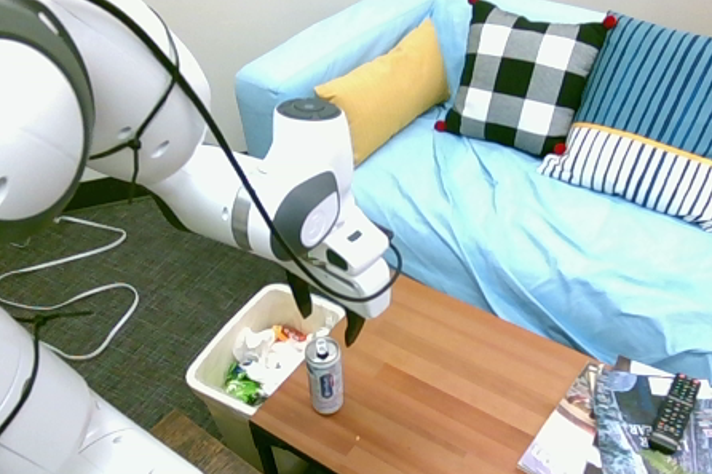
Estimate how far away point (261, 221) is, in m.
0.62
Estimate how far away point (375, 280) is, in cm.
75.5
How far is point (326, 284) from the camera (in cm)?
81.9
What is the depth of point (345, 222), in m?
0.74
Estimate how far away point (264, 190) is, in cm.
61.7
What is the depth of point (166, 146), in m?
0.41
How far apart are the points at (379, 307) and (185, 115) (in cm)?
41.7
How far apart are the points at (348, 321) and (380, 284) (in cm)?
10.7
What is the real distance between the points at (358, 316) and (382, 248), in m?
0.13
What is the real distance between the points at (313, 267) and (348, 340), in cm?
12.6
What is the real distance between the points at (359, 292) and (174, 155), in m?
0.39
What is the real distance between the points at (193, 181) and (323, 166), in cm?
13.1
